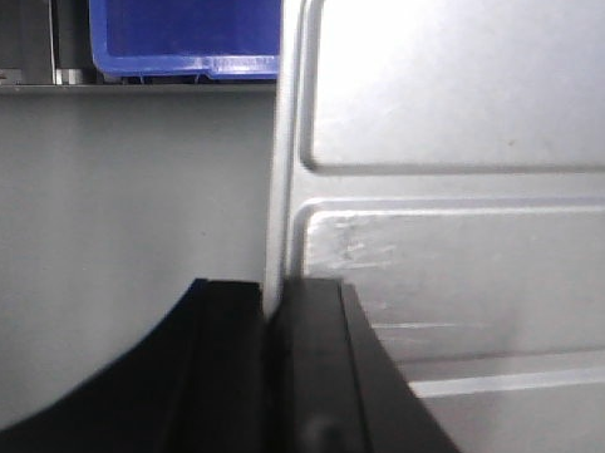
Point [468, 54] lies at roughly 4.9 inches from the camera.
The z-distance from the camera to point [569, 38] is 5.1 inches.
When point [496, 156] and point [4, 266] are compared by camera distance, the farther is point [4, 266].
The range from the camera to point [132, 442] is 2.5 inches.
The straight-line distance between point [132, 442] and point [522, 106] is 4.1 inches.
